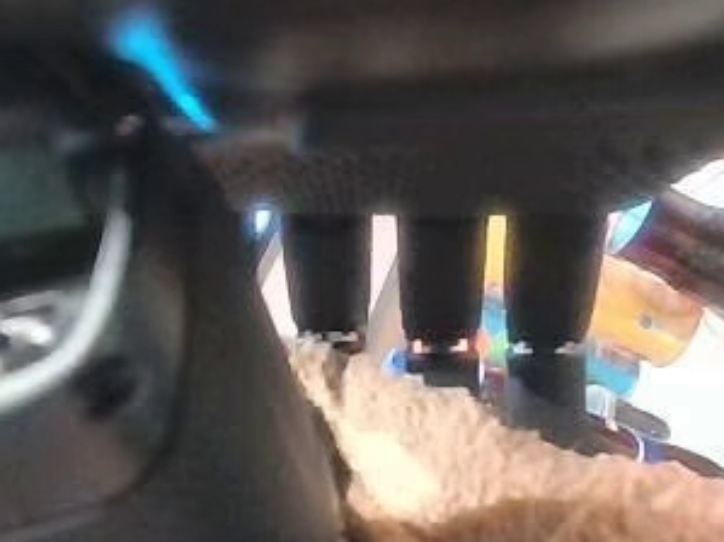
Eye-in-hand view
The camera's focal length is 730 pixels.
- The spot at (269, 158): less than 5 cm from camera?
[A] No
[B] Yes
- A
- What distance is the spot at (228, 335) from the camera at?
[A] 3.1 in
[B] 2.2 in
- B
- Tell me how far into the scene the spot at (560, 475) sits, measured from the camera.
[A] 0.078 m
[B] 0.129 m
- A
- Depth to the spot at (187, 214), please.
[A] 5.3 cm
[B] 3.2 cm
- A
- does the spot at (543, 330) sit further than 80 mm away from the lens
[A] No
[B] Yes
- B
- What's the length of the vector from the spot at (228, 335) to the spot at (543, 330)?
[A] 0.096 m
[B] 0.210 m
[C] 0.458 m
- A
